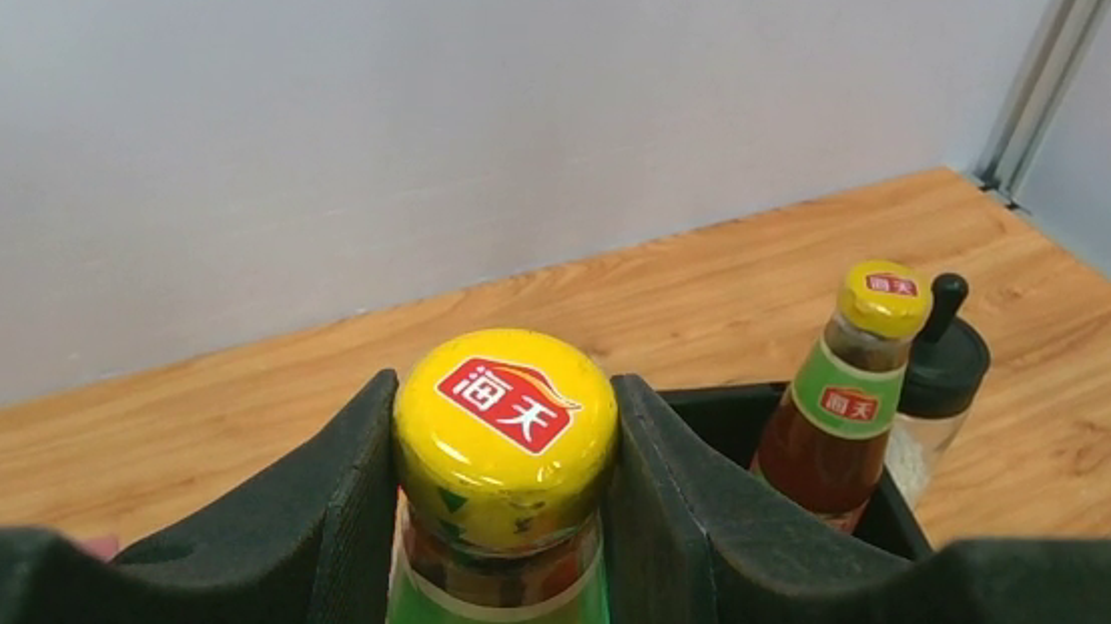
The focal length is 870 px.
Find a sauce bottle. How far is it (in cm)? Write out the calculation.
Location: (817, 462)
Edges: (803, 364), (895, 410)
Size in pixels = sqrt((895 - 803)^2 + (410 - 364)^2) = 103 px
Real size: about 3.9 cm
Distance from the camera = focal length * real size / size in pixels = 870 * 3.9 / 103 = 32.9 cm
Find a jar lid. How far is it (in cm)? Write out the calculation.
Location: (504, 398)
Edges: (506, 330), (506, 550)
Size in pixels = 550 - 330 = 220 px
Real size: about 3.3 cm
Distance from the camera = focal length * real size / size in pixels = 870 * 3.3 / 220 = 13.1 cm
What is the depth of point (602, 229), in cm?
62.8
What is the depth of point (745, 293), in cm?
61.4
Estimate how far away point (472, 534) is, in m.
0.115
